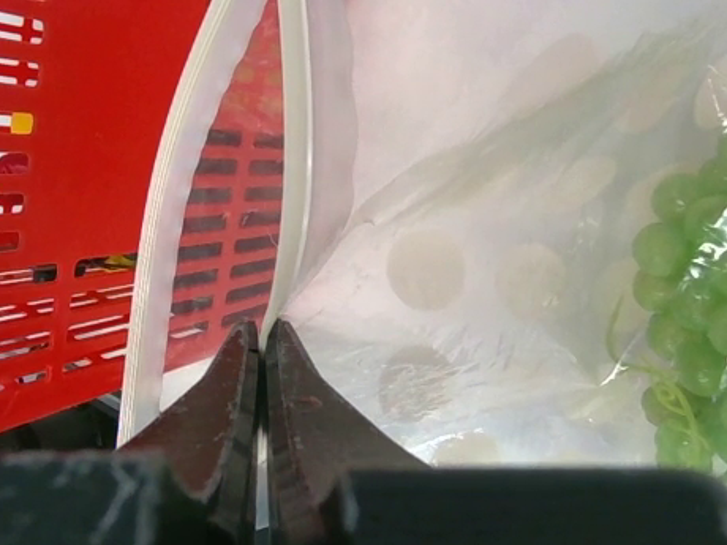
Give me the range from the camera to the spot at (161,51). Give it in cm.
about 27.3cm
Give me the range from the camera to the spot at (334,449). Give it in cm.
about 8.0cm
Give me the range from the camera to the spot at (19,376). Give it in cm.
about 24.9cm
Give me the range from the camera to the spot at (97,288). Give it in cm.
about 27.5cm
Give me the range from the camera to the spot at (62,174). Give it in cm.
about 24.1cm
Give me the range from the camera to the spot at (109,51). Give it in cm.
about 24.6cm
